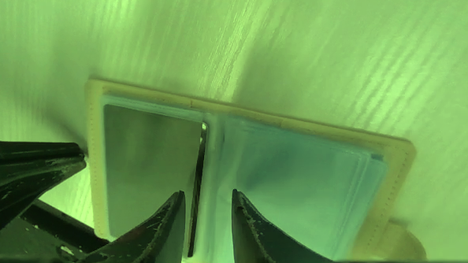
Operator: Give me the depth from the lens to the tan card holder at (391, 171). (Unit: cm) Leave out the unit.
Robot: 13.6
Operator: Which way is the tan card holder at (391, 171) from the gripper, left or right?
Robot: right
